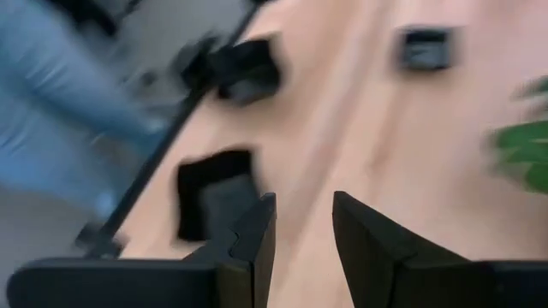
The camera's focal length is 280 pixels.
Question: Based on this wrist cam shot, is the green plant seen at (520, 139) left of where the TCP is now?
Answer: No.

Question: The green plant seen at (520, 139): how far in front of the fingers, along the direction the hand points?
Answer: 0.086 m.

